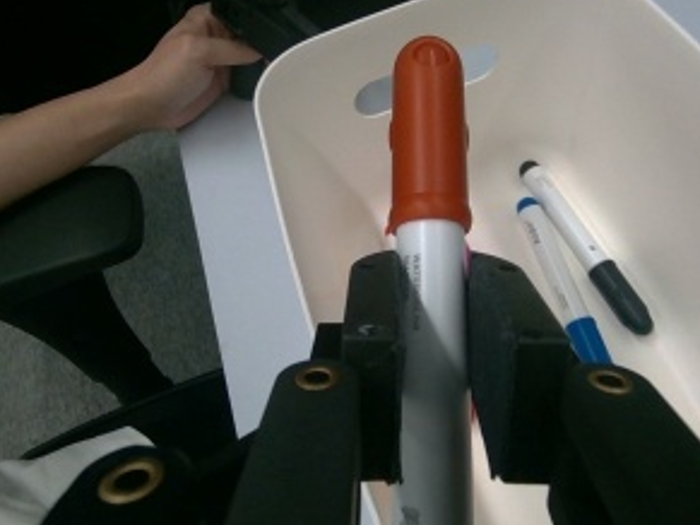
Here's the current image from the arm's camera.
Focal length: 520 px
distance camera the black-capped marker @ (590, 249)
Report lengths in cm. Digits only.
30.5
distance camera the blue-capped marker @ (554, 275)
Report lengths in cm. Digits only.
30.3
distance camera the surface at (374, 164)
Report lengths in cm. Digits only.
32.8
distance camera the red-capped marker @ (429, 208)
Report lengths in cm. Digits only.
10.2
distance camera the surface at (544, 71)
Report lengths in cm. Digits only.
29.2
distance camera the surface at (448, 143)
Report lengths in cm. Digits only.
10.9
